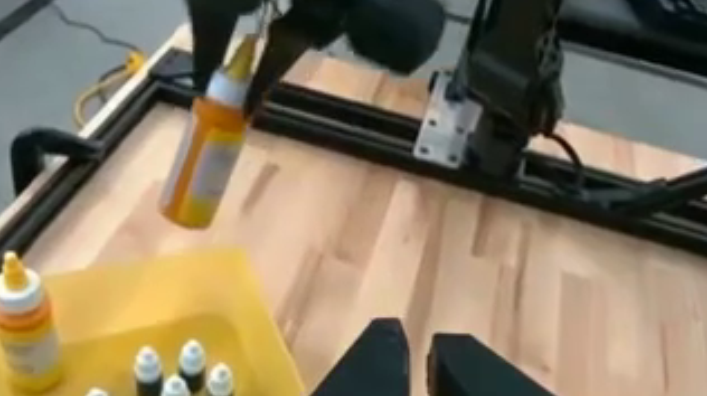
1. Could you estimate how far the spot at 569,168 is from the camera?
0.759 m
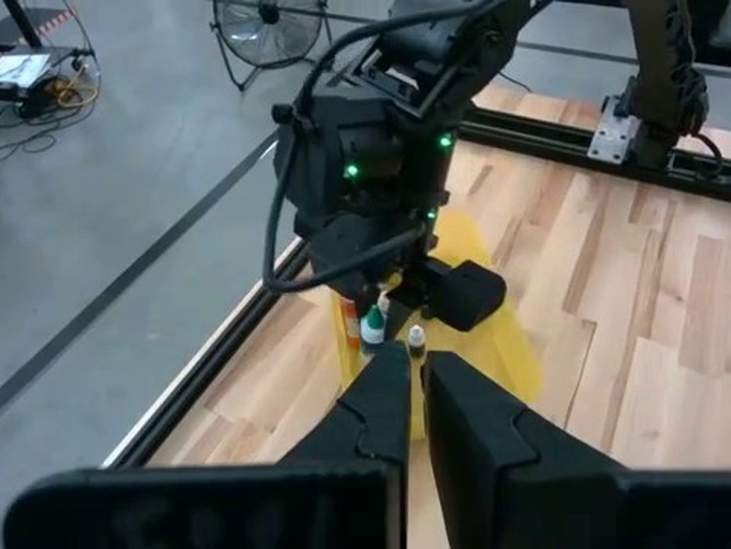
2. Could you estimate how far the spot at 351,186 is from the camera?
0.313 m
